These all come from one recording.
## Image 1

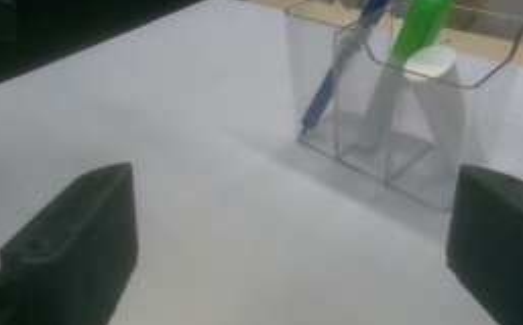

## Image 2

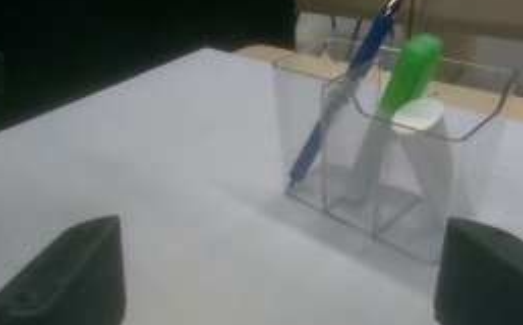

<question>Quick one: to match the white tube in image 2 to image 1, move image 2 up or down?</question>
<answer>up</answer>
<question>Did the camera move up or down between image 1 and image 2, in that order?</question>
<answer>up</answer>
